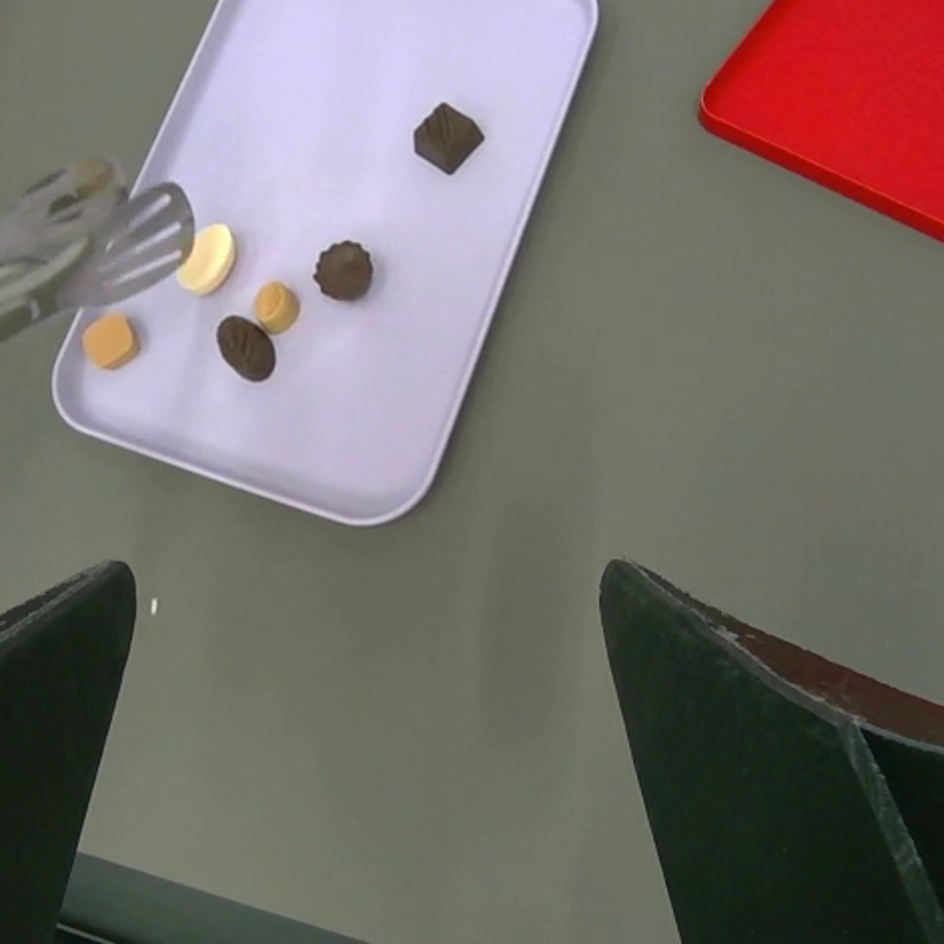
Which edge of the small caramel round near [111, 343], right or left as the camera sees it, should a person grab to hold it at the end nearest the gripper?
A. left B. right
=> B
Once the photo is flipped left to right, which side of the frame holds the small caramel round near [111, 343], left or right?
A. left B. right
=> B
